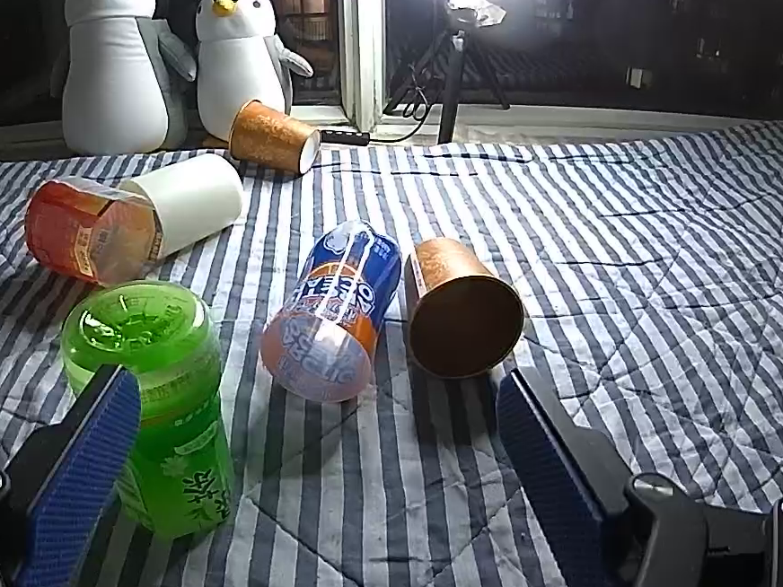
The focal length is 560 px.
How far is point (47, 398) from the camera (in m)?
0.325
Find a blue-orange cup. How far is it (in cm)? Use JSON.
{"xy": [332, 311], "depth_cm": 30.9}
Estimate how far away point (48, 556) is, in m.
0.068
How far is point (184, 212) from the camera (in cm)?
46.5
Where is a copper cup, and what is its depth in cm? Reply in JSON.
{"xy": [462, 307], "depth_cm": 32.7}
